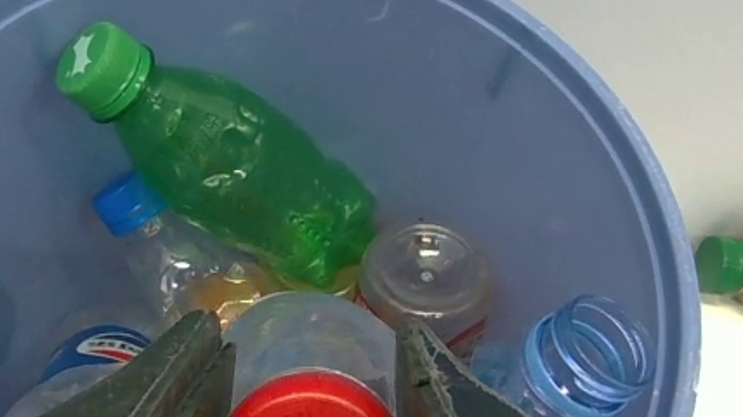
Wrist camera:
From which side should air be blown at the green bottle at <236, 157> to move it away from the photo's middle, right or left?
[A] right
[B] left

[A] right

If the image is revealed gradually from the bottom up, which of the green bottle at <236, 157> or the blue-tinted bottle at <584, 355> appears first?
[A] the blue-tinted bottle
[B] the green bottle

[A] the blue-tinted bottle

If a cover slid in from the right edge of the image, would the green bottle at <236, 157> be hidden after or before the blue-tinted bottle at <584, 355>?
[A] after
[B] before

[A] after

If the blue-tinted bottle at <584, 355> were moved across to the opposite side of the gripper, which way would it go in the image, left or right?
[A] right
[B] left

[B] left

